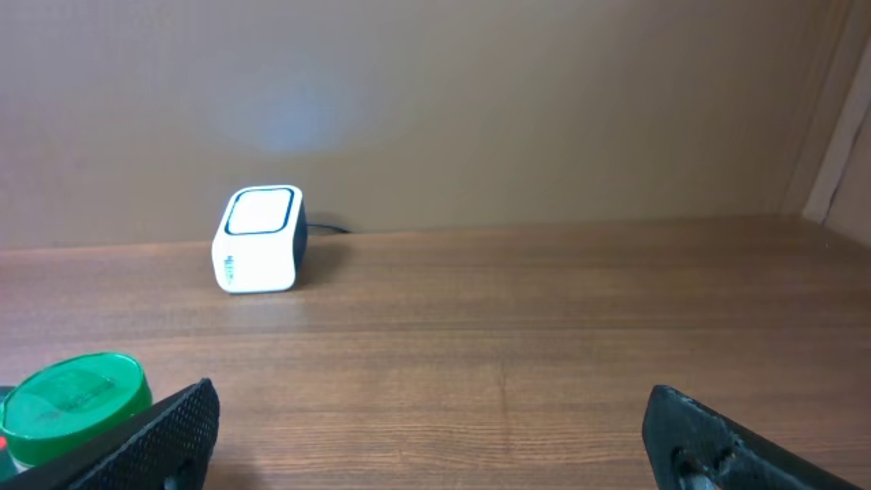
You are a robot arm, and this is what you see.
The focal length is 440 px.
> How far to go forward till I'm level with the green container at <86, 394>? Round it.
Around 11 centimetres
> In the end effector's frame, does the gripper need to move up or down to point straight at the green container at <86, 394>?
Down
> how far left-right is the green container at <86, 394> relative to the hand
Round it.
Left 19 centimetres
